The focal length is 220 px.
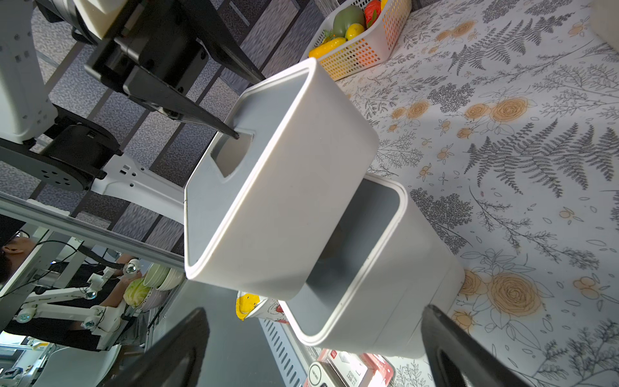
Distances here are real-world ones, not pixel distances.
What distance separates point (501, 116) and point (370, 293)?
12.82 inches

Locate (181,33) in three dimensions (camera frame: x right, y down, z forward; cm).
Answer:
(-10.9, -12.5, 17.9)

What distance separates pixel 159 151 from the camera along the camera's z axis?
2.290 ft

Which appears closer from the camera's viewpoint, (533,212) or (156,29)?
(156,29)

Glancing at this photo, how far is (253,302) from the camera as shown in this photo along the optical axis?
12.79 inches

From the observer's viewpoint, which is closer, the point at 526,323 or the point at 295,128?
the point at 295,128

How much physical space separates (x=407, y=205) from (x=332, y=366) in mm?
250

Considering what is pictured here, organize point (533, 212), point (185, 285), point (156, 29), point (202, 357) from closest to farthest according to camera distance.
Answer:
point (202, 357)
point (156, 29)
point (533, 212)
point (185, 285)

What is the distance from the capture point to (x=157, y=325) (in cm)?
77.7

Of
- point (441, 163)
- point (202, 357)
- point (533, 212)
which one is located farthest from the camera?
point (441, 163)

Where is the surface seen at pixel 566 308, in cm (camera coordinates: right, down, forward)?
(23.0, 9.5, 19.5)

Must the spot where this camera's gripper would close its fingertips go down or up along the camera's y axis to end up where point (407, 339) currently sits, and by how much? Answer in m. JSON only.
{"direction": "down", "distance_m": 0.078}

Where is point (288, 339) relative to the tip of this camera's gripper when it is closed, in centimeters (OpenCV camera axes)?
(-4.3, 18.1, 27.9)

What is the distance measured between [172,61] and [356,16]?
0.644m

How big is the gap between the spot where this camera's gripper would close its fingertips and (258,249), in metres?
0.040

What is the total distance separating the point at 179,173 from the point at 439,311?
0.840 meters

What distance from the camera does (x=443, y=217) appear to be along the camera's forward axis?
0.981 feet

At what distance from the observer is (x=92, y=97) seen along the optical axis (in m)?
0.588

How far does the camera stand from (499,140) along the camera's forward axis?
0.296 m

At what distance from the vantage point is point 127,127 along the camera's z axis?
25.26 inches

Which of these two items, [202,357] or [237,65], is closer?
[202,357]

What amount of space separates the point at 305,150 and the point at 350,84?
0.618 metres

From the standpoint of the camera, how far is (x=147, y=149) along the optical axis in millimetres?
681

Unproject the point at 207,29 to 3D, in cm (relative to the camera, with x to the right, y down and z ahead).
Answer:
(-8.5, -12.5, 17.4)

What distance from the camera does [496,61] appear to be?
0.354 meters

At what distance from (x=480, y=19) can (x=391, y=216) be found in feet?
1.662

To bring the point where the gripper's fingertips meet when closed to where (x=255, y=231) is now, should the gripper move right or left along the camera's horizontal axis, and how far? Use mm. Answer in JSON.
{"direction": "left", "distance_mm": 29}
